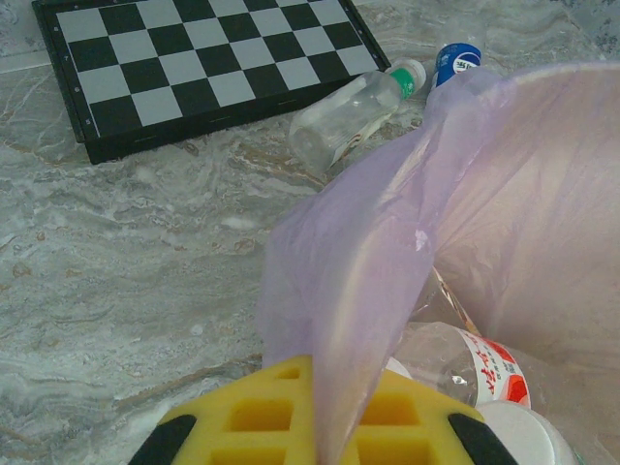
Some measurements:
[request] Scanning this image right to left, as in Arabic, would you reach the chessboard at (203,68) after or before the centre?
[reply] After.
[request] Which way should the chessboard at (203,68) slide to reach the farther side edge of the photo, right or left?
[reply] Right.
